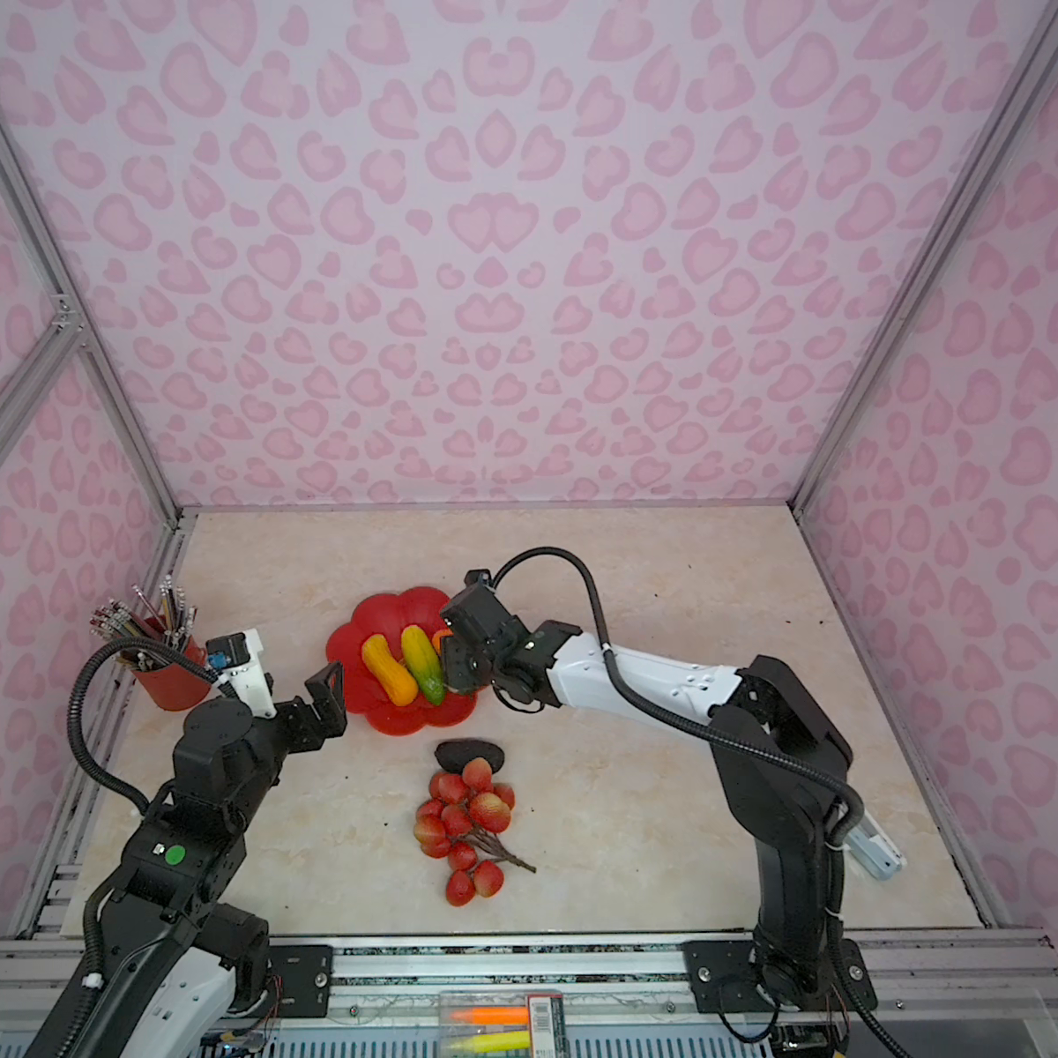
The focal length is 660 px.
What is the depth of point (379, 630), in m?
1.03
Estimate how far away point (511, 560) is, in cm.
82.0
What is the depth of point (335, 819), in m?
0.87
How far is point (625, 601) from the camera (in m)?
1.09
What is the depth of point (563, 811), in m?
0.88
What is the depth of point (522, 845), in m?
0.85
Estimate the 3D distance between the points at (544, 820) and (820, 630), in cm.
55.8
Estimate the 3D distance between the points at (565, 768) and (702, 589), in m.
0.41
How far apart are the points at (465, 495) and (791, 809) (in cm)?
85.6
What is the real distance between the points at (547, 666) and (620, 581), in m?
0.53
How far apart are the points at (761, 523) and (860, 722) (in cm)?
39.7
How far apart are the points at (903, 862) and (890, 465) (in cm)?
58.7
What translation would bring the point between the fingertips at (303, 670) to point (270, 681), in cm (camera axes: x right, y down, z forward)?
-4.2, 1.5, 1.2
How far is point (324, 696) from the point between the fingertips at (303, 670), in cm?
9.7
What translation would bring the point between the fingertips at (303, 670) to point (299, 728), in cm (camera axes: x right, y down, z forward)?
1.7, 4.3, -9.6
